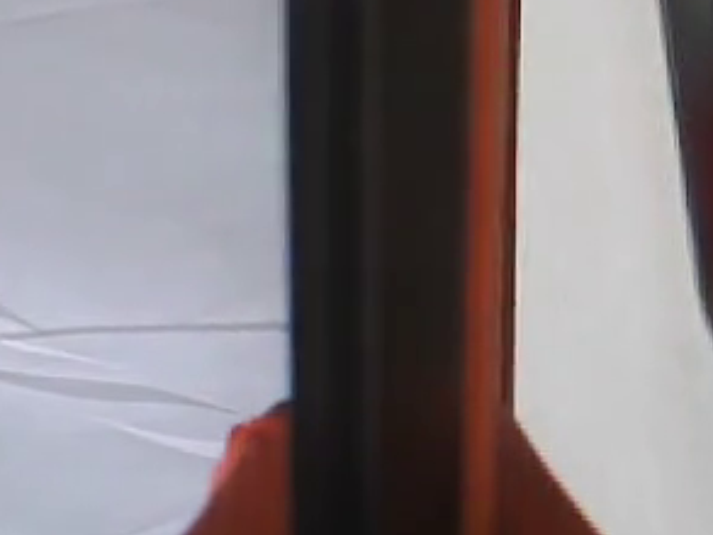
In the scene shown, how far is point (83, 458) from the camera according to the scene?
58.3 centimetres

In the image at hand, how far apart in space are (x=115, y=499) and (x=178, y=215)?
5.56 inches

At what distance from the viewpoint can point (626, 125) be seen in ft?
1.265

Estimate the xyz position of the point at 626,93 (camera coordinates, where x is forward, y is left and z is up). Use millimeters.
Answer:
(381, -87, 56)

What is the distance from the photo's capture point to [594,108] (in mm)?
403

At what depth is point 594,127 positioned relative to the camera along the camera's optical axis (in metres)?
0.406

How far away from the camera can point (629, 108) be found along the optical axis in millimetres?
382

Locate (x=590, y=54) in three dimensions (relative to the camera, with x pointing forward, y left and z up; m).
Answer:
(0.397, -0.079, 0.072)

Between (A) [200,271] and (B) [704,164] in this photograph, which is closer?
(B) [704,164]

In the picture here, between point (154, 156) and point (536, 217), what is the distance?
195 millimetres

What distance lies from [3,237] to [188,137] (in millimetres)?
95

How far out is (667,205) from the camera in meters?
0.374

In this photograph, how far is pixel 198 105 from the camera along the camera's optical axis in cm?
56.5

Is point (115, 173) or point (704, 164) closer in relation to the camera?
point (704, 164)

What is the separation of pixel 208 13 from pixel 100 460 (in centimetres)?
22.0

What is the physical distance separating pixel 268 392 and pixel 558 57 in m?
0.260

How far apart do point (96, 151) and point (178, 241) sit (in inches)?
2.31

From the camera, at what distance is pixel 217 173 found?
0.575 m

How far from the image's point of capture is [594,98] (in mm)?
401

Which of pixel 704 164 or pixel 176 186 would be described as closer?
pixel 704 164

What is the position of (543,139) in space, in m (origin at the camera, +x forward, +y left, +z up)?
(0.442, -0.070, 0.048)
